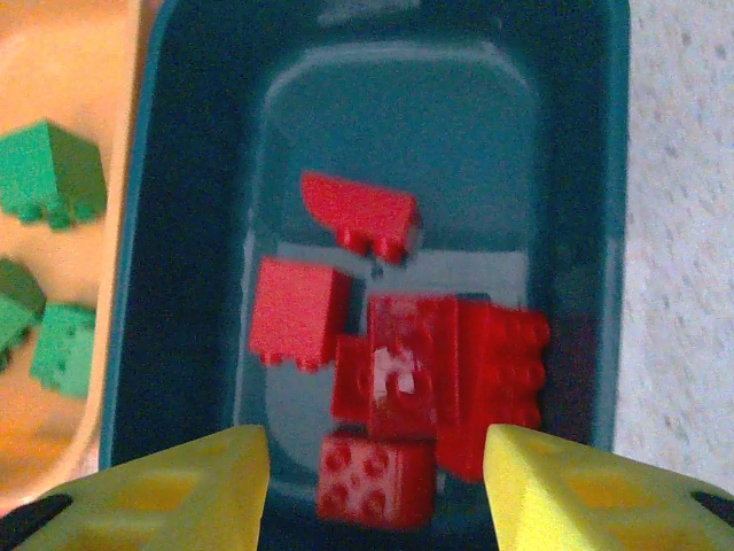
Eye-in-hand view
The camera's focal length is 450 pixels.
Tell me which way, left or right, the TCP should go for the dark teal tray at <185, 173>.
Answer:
With respect to the fingers, the dark teal tray at <185, 173> is located on the left.
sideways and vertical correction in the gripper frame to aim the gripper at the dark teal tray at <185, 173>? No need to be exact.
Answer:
The alignment correction needed for the dark teal tray at <185, 173> in the end effector's frame is 8 cm to the left and 3 cm up.
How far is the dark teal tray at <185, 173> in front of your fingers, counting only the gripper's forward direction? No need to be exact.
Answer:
Depth-wise, along the approach, the dark teal tray at <185, 173> lies in front of the fingers by 11 cm.
